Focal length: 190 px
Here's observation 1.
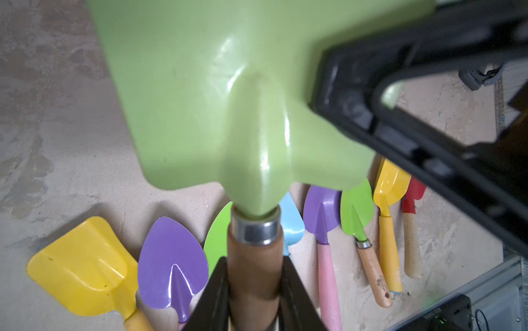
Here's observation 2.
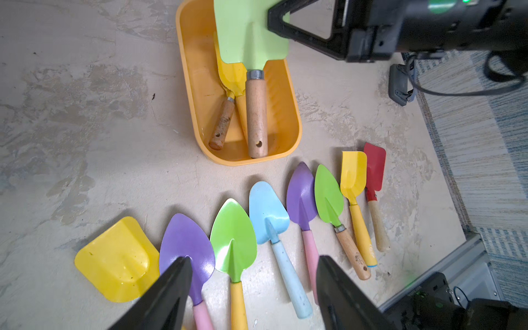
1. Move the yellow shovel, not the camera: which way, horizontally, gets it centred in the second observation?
left
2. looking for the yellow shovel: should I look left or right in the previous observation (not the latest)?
left
